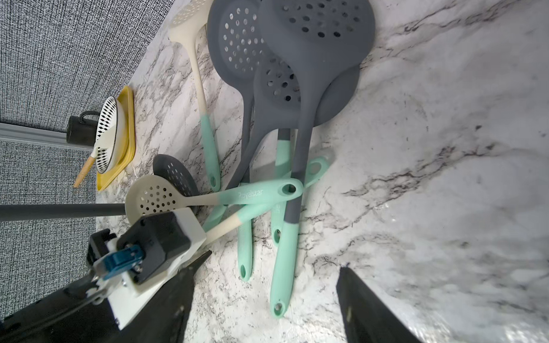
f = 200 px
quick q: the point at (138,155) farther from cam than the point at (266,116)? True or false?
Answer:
True
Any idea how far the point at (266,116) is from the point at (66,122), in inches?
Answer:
About 36 in
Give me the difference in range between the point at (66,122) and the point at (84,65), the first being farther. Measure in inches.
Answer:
About 7 in
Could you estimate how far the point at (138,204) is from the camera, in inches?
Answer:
About 12 in
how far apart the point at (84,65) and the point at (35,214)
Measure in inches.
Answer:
About 19 in
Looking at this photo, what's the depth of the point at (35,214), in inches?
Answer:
About 9 in
